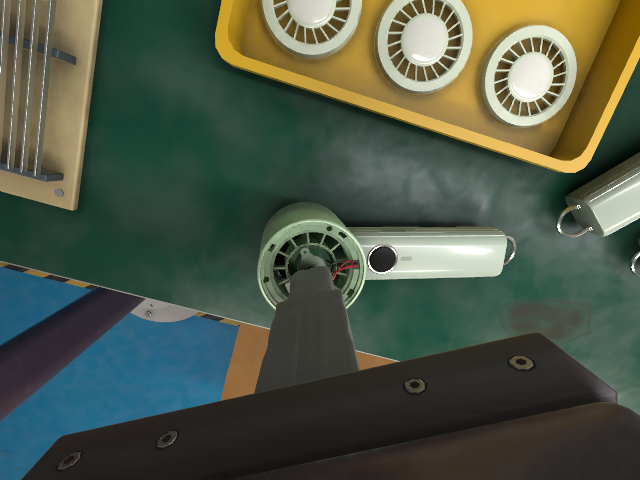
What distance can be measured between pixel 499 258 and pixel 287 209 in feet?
0.480

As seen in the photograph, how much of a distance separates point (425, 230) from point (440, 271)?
29 mm

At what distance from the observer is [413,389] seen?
62 millimetres

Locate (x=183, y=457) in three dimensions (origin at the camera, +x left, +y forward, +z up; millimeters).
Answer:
(25, 60, -40)

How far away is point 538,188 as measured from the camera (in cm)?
23.9

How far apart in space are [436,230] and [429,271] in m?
0.028

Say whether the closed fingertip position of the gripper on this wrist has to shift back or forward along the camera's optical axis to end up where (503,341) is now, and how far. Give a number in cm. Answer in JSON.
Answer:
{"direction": "back", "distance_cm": 11.4}

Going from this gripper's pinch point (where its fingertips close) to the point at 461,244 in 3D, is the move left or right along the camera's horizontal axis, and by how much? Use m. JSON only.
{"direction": "right", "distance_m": 0.096}

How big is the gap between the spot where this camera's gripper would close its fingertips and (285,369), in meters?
0.089

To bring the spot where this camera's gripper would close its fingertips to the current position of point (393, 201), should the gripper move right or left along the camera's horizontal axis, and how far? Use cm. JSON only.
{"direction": "right", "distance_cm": 5.7}

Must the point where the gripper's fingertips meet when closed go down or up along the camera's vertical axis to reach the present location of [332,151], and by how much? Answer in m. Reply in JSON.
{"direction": "up", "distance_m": 0.089}

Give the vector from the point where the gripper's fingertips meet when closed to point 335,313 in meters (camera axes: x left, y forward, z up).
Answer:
(-0.009, -0.062, 0.000)

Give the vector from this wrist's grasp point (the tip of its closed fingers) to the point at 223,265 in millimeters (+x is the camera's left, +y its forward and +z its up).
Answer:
(70, 64, 8)

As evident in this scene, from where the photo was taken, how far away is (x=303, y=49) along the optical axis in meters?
0.204

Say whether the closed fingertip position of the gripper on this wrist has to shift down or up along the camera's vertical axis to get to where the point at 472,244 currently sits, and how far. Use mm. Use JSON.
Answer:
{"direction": "up", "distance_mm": 24}

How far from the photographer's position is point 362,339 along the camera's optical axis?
26.5cm

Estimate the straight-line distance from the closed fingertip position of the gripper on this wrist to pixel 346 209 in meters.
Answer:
0.078

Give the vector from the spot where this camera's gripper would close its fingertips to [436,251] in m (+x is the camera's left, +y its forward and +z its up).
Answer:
(-0.079, 0.029, 0.020)

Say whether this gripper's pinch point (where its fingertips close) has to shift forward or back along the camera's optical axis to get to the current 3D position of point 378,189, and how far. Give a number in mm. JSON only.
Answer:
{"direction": "forward", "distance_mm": 53}

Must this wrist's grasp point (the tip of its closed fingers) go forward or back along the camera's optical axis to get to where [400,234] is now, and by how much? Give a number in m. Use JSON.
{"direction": "forward", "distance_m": 0.027}
